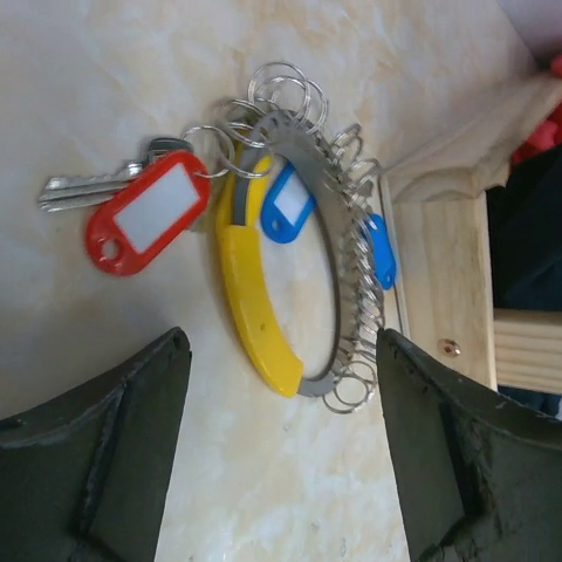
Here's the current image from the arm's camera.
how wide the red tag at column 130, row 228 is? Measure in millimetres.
Around 21 mm across.
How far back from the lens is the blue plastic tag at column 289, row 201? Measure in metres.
About 0.188 m.
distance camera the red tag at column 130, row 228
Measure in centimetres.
The red tag at column 130, row 228 sits about 13.1 cm away.
